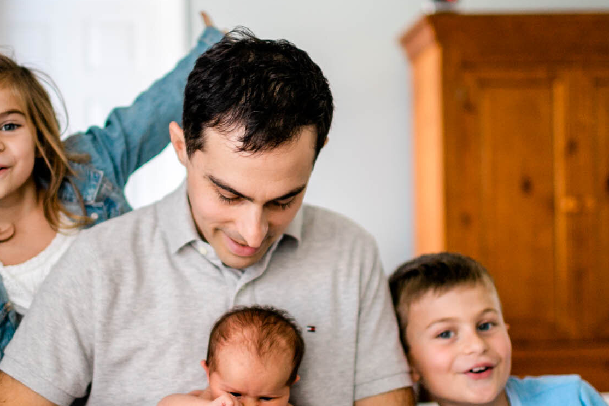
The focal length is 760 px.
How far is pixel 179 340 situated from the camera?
1.30 meters

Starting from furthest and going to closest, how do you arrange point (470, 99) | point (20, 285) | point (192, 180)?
1. point (470, 99)
2. point (20, 285)
3. point (192, 180)

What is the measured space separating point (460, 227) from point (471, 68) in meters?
0.77

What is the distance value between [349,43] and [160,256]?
10.6 feet

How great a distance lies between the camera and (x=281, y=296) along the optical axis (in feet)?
4.47

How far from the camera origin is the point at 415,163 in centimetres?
432

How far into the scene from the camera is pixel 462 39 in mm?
3762

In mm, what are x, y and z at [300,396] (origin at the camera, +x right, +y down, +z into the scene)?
(-7, 344, 1337)

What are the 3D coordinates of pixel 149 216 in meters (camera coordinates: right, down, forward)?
(-0.29, 0.02, 1.39)

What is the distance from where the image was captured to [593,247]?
3.83 m

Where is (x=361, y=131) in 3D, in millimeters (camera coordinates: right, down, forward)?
(321, -401, 4363)

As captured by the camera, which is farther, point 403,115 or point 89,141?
point 403,115

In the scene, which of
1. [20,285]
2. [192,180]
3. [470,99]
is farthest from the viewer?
[470,99]

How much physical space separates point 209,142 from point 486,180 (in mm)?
2795

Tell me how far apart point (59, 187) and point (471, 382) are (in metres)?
0.95

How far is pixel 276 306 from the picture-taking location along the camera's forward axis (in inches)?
53.3

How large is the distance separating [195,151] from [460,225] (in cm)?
273

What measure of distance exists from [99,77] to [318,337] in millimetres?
3369

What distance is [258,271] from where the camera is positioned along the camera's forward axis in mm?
1343

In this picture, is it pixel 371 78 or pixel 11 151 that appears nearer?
pixel 11 151

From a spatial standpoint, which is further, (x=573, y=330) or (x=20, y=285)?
(x=573, y=330)

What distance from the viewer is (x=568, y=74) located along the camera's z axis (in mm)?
3815

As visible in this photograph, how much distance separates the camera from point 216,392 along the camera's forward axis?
3.99 ft
